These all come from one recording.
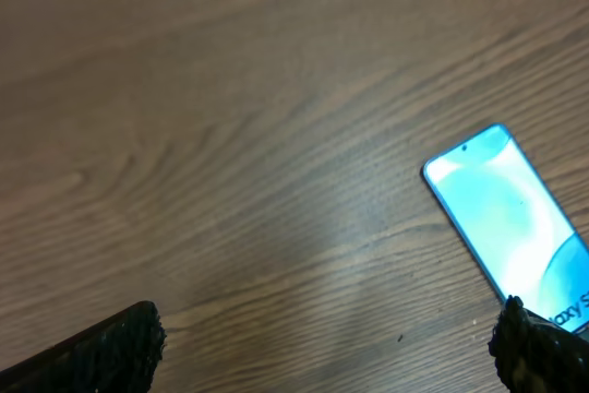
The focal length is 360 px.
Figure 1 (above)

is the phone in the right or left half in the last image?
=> Right.
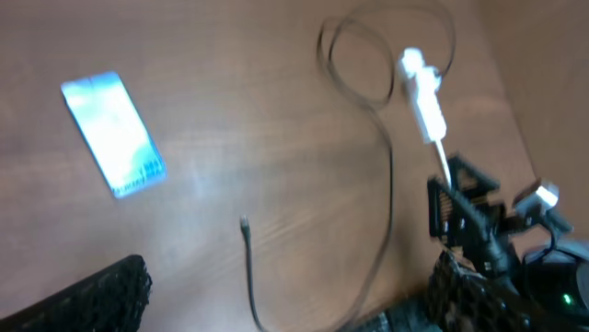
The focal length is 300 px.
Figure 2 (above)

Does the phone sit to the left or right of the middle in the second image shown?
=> Left.
